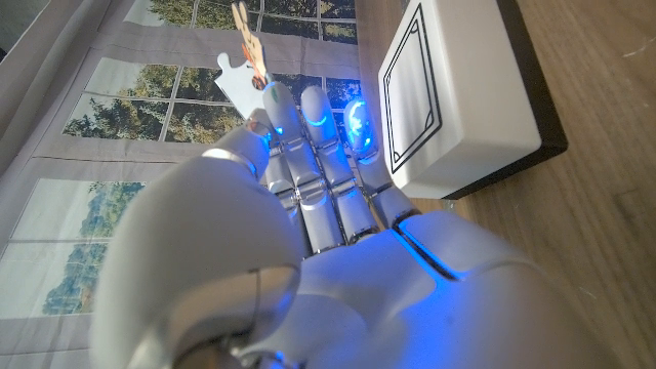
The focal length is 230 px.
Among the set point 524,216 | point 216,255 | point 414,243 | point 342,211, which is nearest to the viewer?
point 216,255

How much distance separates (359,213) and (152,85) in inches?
27.67

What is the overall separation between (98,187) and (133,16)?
0.510m

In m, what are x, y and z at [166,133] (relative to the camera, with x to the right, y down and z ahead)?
(-0.366, -0.121, 0.538)

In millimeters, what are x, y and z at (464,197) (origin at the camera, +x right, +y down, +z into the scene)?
(151, 7, 243)

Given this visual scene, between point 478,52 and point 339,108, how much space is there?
49.0cm

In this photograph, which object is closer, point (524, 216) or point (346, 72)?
point (524, 216)

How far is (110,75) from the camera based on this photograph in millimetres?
578

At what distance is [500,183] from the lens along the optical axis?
0.202 metres

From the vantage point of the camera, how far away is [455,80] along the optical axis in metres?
0.158

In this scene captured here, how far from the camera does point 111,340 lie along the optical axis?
0.038 meters

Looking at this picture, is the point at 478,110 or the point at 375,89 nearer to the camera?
the point at 478,110

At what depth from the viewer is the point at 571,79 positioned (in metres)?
0.154

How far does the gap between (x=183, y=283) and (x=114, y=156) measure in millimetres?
629

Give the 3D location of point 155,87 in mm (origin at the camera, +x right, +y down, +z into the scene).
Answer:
(-427, -239, 585)

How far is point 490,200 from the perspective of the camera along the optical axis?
0.696 feet

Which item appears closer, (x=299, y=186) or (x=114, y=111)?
(x=299, y=186)

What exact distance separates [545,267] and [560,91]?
0.114 m

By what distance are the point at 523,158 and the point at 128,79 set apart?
797 mm

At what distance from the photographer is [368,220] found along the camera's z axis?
0.113 metres

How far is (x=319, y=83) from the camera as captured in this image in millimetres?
665

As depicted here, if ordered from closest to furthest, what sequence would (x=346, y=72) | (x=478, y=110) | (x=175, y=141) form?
(x=478, y=110), (x=175, y=141), (x=346, y=72)

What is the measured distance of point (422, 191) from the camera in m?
0.229
